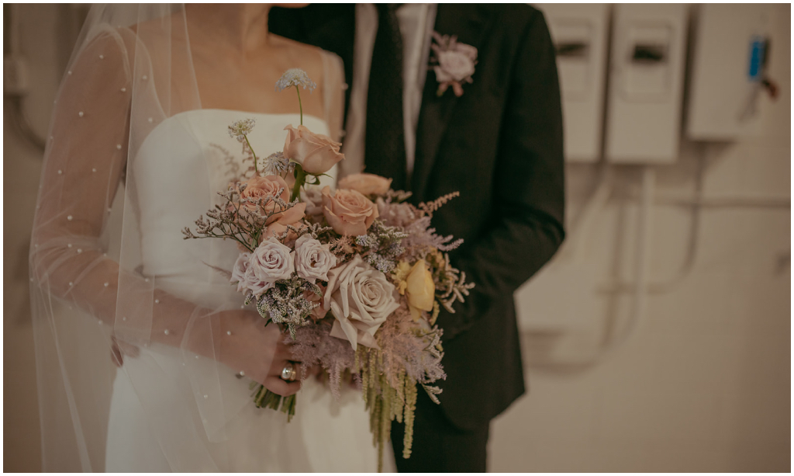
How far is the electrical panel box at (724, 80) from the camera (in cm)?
132.4
